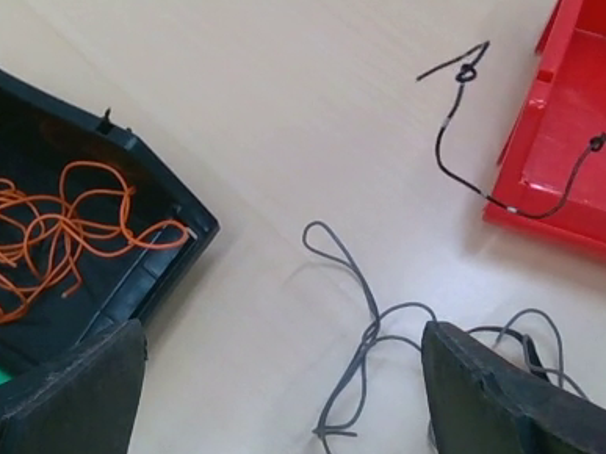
| the spot at <10, 373> depth value | 261 millimeters. |
| the spot at <396, 179> / the spot at <10, 373> distance | 231 millimeters. |
| distance camera to the spot at <456, 301> | 335 millimeters. |
| the spot at <249, 210> z distance from camera | 364 millimeters. |
| distance from the spot at <266, 44> to the spot at <456, 301> | 211 millimeters. |
| foreground pick, the spot at <265, 384> vs the spot at <266, 44> | The spot at <265, 384>. |
